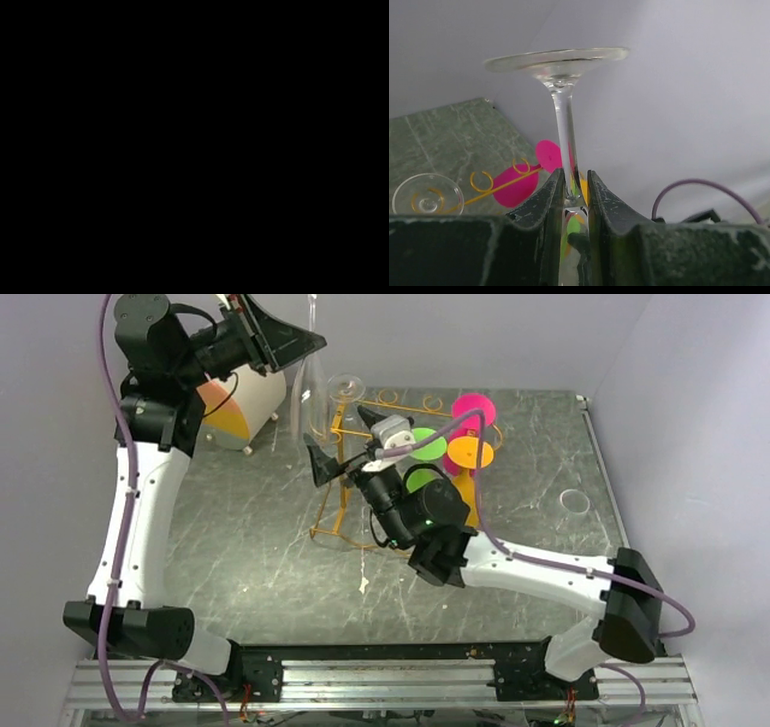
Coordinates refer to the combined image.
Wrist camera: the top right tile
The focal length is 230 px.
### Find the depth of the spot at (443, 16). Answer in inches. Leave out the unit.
20.4

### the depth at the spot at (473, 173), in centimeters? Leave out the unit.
71.2

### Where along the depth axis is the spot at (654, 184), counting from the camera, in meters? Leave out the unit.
0.888

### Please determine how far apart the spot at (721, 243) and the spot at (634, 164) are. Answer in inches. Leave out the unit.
34.6

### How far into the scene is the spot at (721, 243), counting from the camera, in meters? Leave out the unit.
0.032

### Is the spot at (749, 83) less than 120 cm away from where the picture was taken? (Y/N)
Y

